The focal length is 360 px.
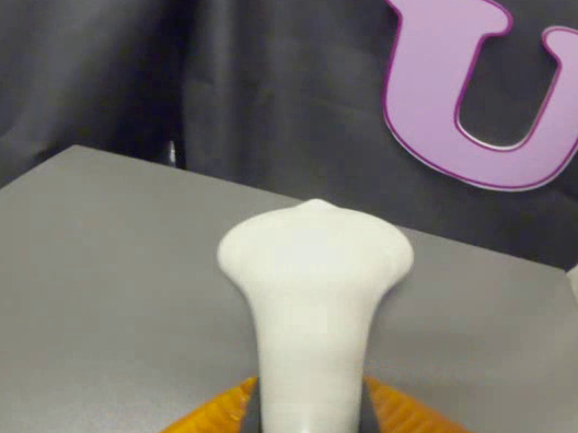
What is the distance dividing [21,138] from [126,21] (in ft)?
0.821

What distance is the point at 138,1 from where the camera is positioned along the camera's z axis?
40.0cm

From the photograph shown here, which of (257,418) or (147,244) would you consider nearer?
(257,418)

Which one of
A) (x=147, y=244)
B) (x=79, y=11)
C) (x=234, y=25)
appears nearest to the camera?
(x=147, y=244)

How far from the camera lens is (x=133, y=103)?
492mm

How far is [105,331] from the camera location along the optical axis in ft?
0.504

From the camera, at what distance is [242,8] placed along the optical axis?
18.60 inches

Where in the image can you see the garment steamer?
(313, 307)

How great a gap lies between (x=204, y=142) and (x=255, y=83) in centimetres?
15.0

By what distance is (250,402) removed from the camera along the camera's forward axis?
0.372 feet

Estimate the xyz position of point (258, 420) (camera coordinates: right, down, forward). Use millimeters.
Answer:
(-12, 79, 104)

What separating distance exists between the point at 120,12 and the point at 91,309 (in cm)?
48.4

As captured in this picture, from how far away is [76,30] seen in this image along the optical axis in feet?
1.269

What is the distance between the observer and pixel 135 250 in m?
0.201

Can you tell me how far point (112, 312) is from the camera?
16.4 centimetres

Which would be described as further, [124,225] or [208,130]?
[208,130]

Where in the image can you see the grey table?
(46, 307)

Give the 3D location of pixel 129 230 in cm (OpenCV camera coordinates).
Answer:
(-10.2, 0.9, 21.5)
